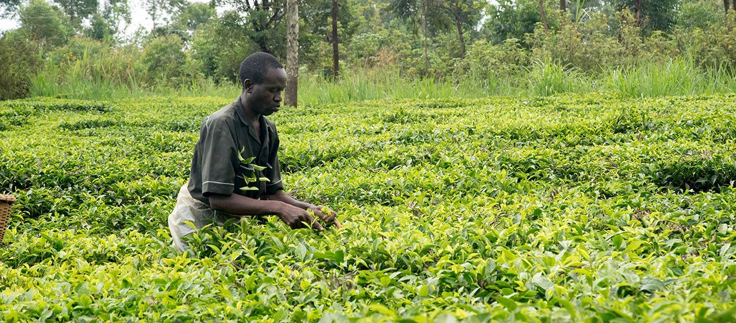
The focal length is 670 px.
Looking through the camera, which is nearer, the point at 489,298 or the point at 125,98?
the point at 489,298

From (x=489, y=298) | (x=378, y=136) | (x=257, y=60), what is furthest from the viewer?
(x=378, y=136)

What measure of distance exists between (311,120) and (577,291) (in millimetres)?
8318

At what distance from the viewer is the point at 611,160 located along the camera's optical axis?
589 cm

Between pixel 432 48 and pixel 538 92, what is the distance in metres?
24.9

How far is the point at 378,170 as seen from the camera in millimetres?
6473

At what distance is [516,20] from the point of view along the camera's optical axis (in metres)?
24.8

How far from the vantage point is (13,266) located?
398cm

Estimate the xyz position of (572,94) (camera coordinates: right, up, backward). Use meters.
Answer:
(3.55, 1.16, -11.60)

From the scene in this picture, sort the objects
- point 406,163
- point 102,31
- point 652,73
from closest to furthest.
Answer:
point 406,163
point 652,73
point 102,31

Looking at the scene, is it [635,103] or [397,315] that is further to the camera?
[635,103]

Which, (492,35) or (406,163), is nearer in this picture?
(406,163)

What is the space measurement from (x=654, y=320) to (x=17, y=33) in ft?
120

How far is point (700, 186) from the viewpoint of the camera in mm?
5281

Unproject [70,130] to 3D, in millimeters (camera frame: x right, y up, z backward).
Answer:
(-4589, 472, -10273)

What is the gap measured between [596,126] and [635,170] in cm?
212

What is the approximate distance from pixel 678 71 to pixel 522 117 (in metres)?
4.71

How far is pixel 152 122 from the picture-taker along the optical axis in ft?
36.3

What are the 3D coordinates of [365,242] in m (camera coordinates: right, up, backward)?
(-0.01, -0.42, -3.44)

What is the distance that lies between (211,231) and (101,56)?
16671mm

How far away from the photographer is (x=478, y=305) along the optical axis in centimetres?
253

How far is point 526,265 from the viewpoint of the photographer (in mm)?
2824

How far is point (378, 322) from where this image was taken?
1.88 metres
